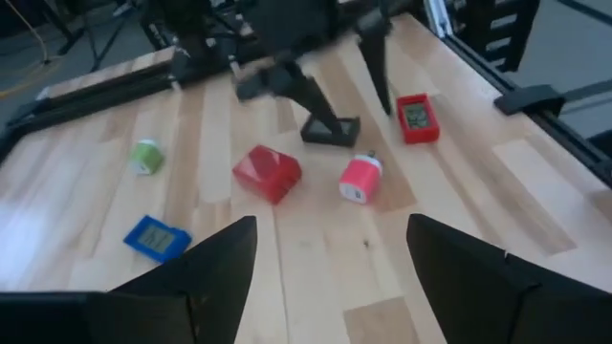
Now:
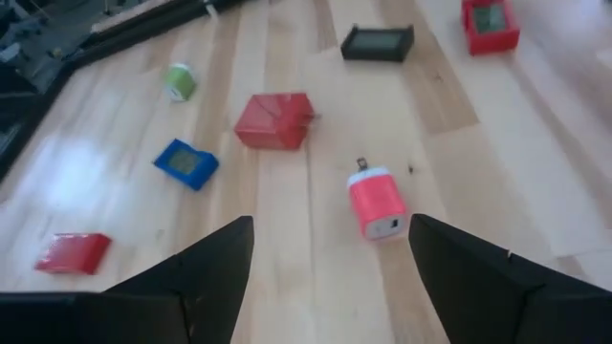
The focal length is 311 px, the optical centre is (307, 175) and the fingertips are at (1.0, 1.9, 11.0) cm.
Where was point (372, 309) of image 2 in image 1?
out of view
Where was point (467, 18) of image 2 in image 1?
[400, 114]
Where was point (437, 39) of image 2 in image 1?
[380, 129]
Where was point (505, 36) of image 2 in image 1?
[429, 131]
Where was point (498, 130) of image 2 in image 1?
[431, 209]
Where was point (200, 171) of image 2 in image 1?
[174, 249]
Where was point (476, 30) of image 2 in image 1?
[408, 124]
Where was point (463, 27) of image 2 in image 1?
[398, 121]
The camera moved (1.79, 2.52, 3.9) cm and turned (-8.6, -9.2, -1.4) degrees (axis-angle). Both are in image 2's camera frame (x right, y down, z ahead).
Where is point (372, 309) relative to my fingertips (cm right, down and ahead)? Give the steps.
Match in image 1: out of view, so can't triangulate
Depth ≈ 18.3 cm
Right of the camera = (x - centre x) × depth / focal length = (372 - 307) × 18.3 / 311 = 3.8 cm
Down from the camera = (y - centre y) × depth / focal length = (309 - 175) × 18.3 / 311 = 7.9 cm
Offset = (right, down, depth) - fingertips = (3.8, 7.9, 18.3) - (1.0, 1.9, 11.0) = (2.8, 6.0, 7.3) cm
Would closing now pinch that exact spot? no
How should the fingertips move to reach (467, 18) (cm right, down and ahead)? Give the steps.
Match in image 1: (400, 114)
Lens distortion: small
Corrected for the turn = (400, 114) rotated by (8.6, 9.2, 1.4) degrees = (466, 61)
Parallax in y = 61 - 18 = 43 px
Pixels from centre = 61 - 175 = -114 px
Depth = (focal length × move down - pixels from centre × move ahead) / parallax = (311 × 2.52 - (-114) × 3.9) / 43 = (783.72 - (-444.6)) / 43 = 1228.32 / 43 = 28.6 cm
Right of the camera ≈ 14.9 cm
Down from the camera ≈ -14.6 cm
Offset = (right, down, depth) - fingertips = (14.9, -14.6, 28.6) - (1.0, 1.9, 11.0) = (13.9, -16.5, 17.6) cm
Would closing now pinch that exact spot? no
